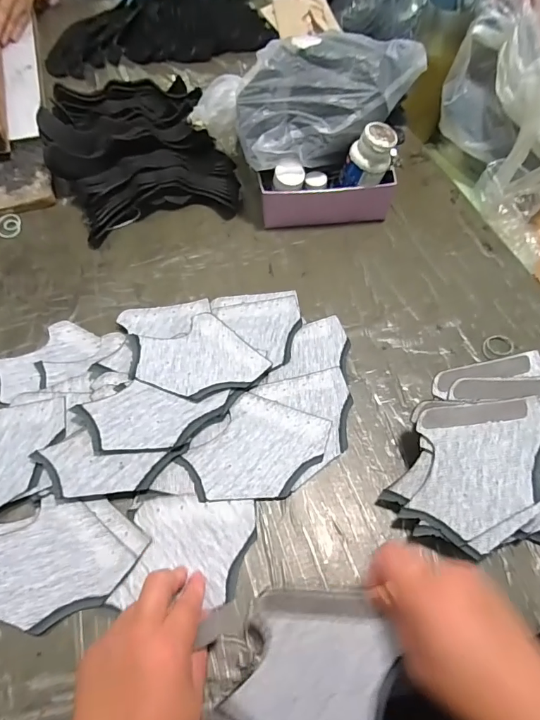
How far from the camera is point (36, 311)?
0.508 meters

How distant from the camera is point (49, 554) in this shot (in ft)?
1.222

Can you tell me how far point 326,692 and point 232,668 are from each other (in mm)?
76

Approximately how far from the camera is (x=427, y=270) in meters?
0.538

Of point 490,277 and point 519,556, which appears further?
point 490,277

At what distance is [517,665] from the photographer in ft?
0.807

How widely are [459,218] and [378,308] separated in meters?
0.188

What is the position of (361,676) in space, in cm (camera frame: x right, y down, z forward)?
(6.2, 21.6, 29.6)

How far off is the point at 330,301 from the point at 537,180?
33.2 cm

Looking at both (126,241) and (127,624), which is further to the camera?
(126,241)

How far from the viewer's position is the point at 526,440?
0.370m

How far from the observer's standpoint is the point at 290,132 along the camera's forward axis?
0.503m

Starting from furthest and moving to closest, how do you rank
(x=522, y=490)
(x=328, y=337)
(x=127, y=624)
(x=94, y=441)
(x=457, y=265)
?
(x=457, y=265), (x=328, y=337), (x=94, y=441), (x=522, y=490), (x=127, y=624)

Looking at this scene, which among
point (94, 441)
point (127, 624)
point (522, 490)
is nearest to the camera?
point (127, 624)

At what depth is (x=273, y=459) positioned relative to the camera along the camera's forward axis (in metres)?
0.413

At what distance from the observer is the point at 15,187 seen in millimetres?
599

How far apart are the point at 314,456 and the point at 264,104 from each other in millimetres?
404

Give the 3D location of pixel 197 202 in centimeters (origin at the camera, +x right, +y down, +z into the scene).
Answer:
(-10.1, -21.9, 60.4)

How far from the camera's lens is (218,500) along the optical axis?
0.393 m

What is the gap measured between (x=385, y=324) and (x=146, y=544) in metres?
0.336

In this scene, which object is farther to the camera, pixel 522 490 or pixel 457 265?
pixel 457 265

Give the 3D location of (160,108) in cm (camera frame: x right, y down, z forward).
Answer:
(-16.4, -37.6, 64.9)

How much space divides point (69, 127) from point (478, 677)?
2.350 ft
